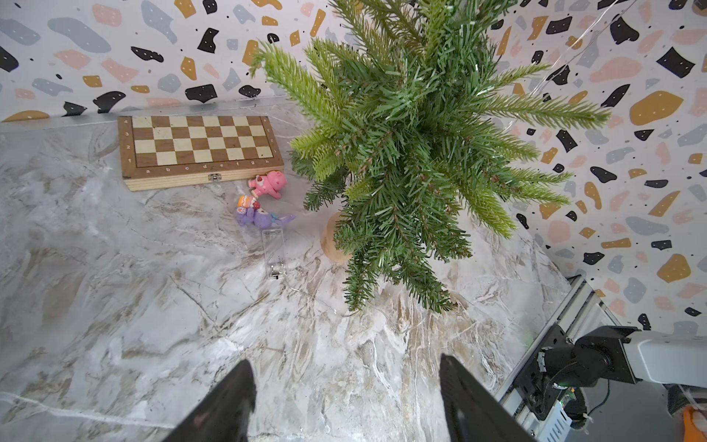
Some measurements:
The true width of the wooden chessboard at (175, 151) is 12.1 centimeters.
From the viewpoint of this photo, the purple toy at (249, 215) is 39.8 centimeters away.
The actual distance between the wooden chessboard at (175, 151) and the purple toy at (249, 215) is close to 15.8 centimeters.
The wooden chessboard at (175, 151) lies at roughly 40.4 centimeters from the camera.
